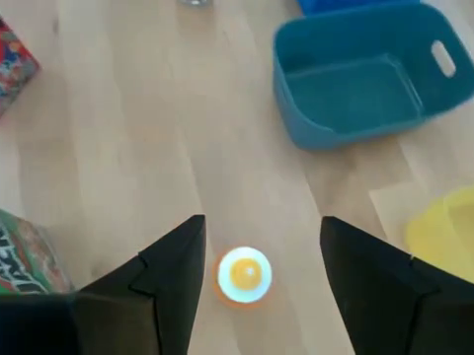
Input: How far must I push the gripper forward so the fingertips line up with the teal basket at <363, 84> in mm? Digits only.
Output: 228
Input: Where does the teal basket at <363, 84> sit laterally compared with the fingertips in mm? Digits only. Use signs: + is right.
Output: 113
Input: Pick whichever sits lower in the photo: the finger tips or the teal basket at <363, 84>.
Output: the finger tips
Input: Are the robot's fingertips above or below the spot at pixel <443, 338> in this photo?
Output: above
